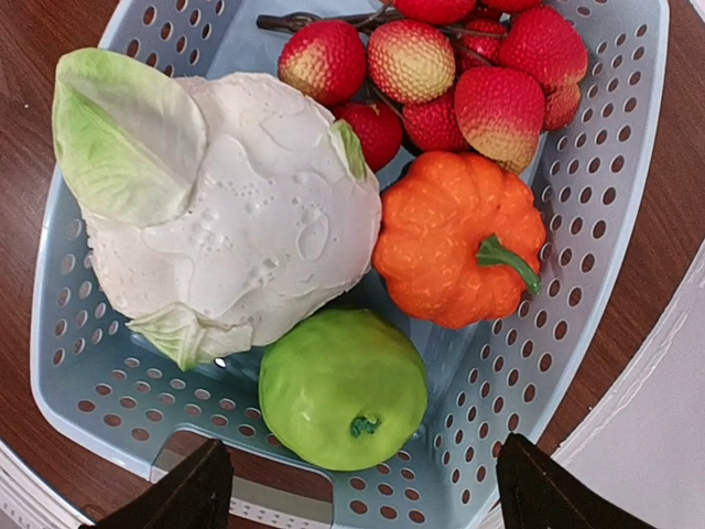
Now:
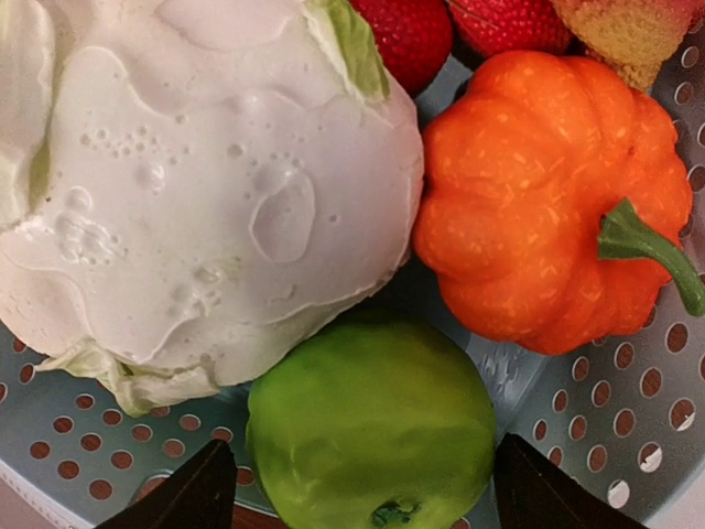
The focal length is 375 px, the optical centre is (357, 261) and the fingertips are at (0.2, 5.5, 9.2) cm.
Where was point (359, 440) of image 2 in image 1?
[344, 370]
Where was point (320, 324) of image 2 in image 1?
[316, 307]
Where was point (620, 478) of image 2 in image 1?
[513, 413]
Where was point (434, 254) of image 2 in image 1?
[385, 263]
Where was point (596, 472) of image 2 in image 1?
[498, 414]
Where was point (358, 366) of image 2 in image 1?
[342, 328]
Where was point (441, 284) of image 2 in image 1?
[388, 285]
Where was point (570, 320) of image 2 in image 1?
[463, 300]
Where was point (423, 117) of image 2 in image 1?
[382, 189]
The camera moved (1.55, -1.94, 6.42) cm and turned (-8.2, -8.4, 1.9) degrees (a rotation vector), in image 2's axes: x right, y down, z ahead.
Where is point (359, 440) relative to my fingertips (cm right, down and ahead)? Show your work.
Match in image 1: (344, 370)
Lens distortion: noticeable, but triangulation still works here
With the camera's turn undone = (344, 370) rotated by (8.2, 8.4, -1.9) degrees = (401, 314)
Shift in y = 314 - 440 = -126 px
Pixels from centre = 314 - 261 = 53 px
Depth = (focal length * move down - pixels from centre * move ahead) / shift = (375 * (-1.94) - 53 * 6.42) / (-126) = (-727.5 - 340.26) / (-126) = -1067.76 / (-126) = 8.5 cm
Right of the camera ~ 0.0 cm
Down from the camera ~ 4.4 cm
Offset = (right, down, depth) - fingertips = (0.0, 4.4, 8.5) - (0.2, 5.5, 9.2) = (-0.2, -1.1, -0.7) cm
If I closed now, would that point be between the fingertips? maybe
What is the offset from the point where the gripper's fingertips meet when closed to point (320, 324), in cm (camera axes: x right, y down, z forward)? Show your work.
Match in image 1: (316, 307)
Lens distortion: small
With the camera's turn undone = (316, 307) rotated by (8.2, 8.4, -1.9) degrees = (372, 253)
Shift in y = 253 - 324 = -71 px
Pixels from centre = 253 - 261 = -8 px
Depth = (focal length * move down - pixels from centre * move ahead) / shift = (375 * (-1.94) - (-8) * 6.42) / (-71) = (-727.5 - (-51.36)) / (-71) = -676.14 / (-71) = 9.5 cm
Right of the camera = (x - centre x) * depth / focal length = (320 - 357) * 9.5 / 375 = -0.9 cm
Down from the camera = (y - centre y) * depth / focal length = (324 - 261) * 9.5 / 375 = 1.6 cm
Offset = (right, down, depth) - fingertips = (-0.9, 1.6, 9.5) - (0.2, 5.5, 9.2) = (-1.1, -3.9, 0.3) cm
If I closed now, would that point be between the fingertips? no
